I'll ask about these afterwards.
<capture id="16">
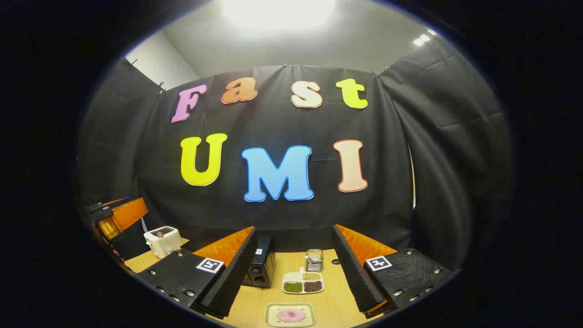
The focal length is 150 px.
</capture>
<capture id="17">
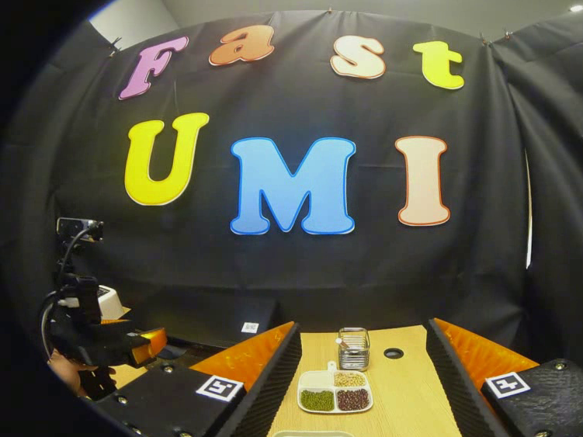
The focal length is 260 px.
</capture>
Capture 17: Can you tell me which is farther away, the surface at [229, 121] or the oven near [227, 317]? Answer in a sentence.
Between the surface at [229, 121] and the oven near [227, 317], the object deeper in the scene is the surface at [229, 121].

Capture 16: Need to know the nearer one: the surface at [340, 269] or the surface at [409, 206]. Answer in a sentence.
When the surface at [340, 269] and the surface at [409, 206] are compared by distance to the camera, the closer is the surface at [340, 269].

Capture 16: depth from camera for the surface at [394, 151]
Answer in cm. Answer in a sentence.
Seen from the camera, the surface at [394, 151] lies at a depth of 59.1 centimeters.

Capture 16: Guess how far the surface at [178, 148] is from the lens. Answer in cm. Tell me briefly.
The camera depth at the surface at [178, 148] is 62.5 centimeters.

